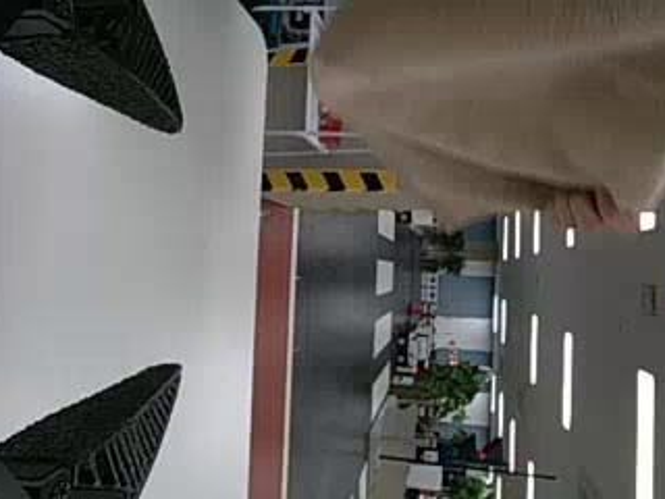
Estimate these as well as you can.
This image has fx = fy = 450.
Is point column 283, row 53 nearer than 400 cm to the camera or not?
Yes
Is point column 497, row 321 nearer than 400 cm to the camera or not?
No
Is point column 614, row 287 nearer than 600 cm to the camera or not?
Yes
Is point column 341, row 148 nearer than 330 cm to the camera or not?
Yes
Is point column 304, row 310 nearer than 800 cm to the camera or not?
Yes
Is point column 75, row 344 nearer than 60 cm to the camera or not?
Yes
